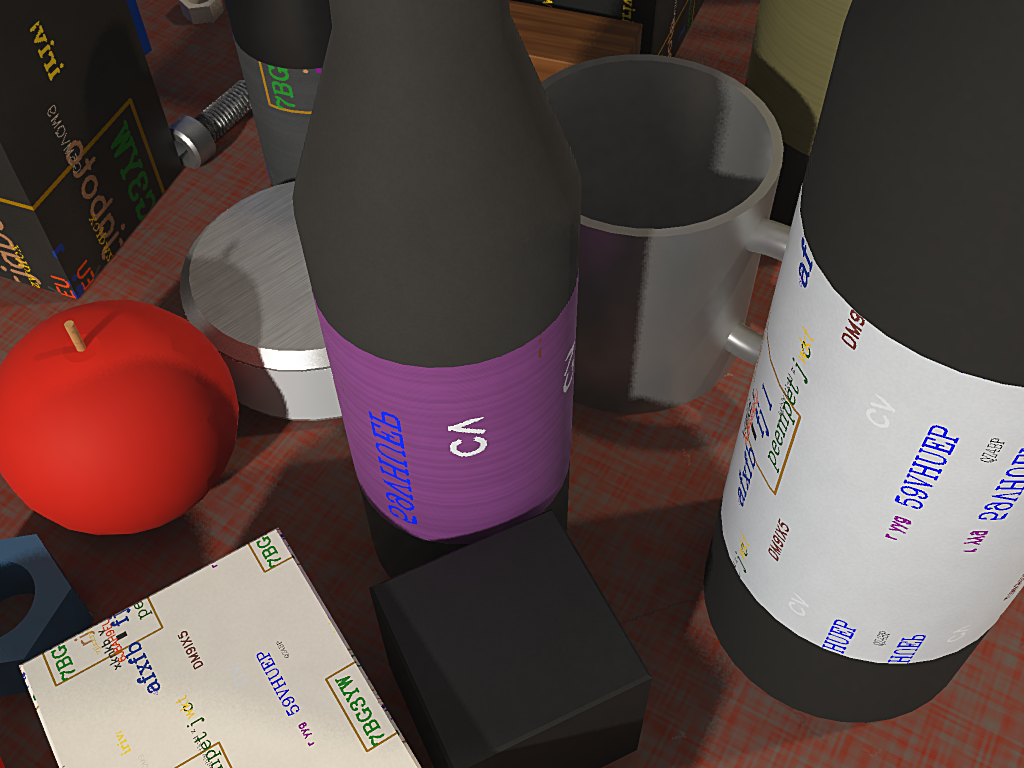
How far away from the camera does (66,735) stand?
23.7cm

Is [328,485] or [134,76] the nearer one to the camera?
[328,485]

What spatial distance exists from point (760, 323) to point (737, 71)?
141mm

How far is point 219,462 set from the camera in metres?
0.32

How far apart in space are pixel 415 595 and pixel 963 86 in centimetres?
17.1

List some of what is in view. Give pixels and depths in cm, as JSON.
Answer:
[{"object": "bolt", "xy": [209, 126], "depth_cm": 43.5}]

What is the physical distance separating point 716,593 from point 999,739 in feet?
0.27

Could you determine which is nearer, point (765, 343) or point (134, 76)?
point (765, 343)

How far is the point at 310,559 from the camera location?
1.090ft

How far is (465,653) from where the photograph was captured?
0.26m

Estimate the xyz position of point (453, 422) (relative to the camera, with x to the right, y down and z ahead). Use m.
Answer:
(-0.013, 0.009, 0.245)

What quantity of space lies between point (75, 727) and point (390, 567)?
0.10 meters

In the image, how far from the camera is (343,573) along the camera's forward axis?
329mm

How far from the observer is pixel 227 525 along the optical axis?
0.34 meters

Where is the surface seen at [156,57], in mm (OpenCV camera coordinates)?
(-156, -143, 483)

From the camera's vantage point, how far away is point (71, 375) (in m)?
0.30

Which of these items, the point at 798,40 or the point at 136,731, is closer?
the point at 136,731

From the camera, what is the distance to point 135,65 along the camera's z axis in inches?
15.42
